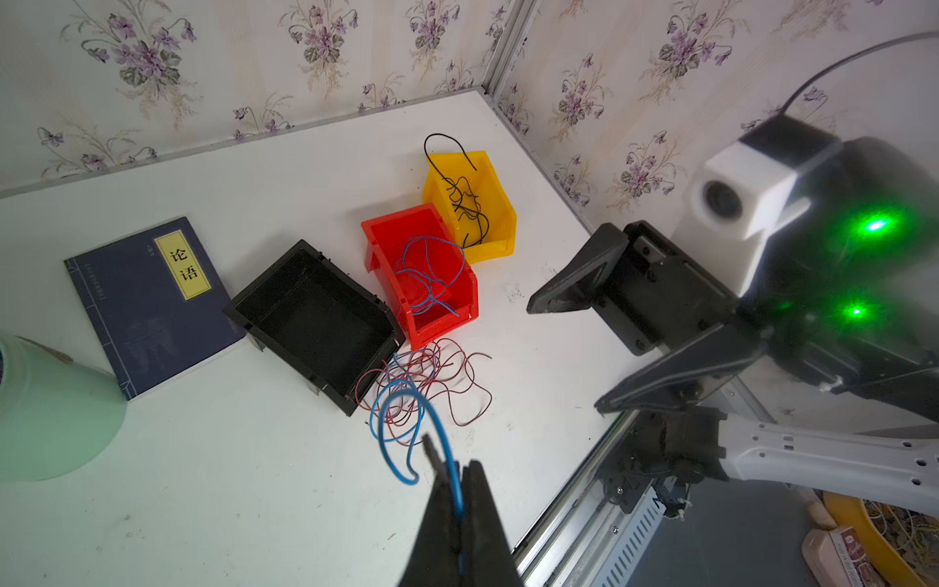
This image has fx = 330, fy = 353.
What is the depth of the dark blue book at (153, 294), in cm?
41.4
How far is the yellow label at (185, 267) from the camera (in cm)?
43.7
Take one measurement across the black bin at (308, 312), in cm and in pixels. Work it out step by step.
Actual span ≈ 17.2 cm
Opposite edges: (262, 273), (376, 367)
Span in the image = sqrt((376 - 262)^2 + (367 - 273)^2) = 148 px
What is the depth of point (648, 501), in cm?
52.6
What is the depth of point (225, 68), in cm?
47.6
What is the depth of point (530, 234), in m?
0.672
